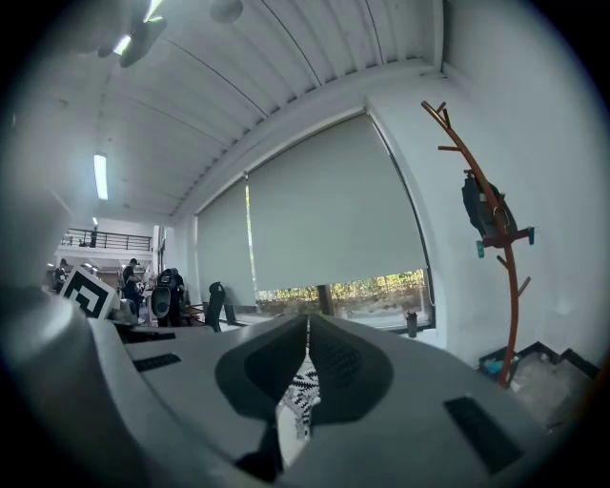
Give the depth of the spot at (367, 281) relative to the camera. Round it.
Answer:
47 inches.
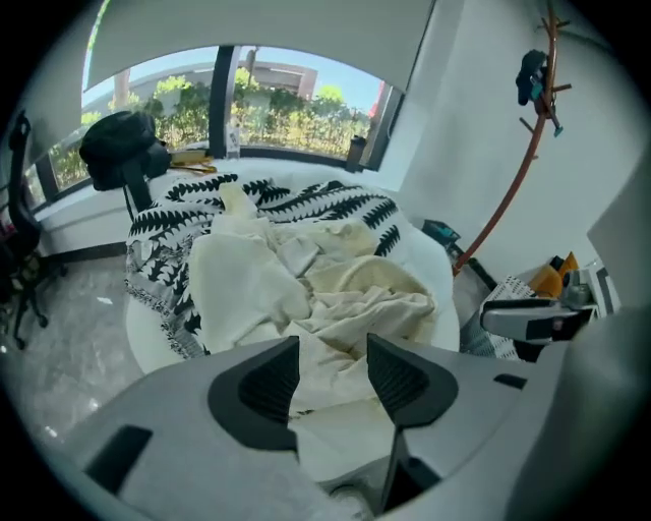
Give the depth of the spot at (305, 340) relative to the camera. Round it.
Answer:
7 inches.
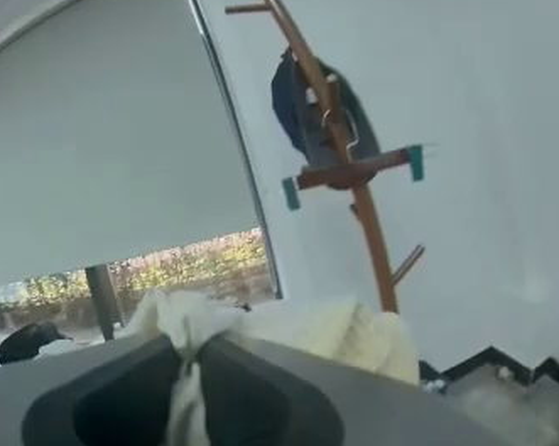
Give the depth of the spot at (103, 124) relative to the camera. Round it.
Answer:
38 inches.
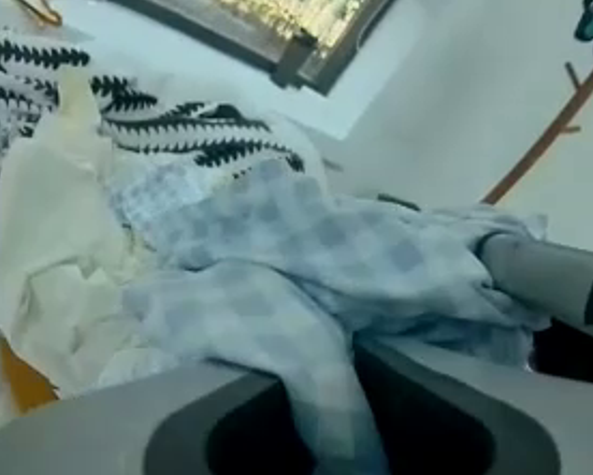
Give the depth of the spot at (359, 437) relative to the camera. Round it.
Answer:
4 inches.
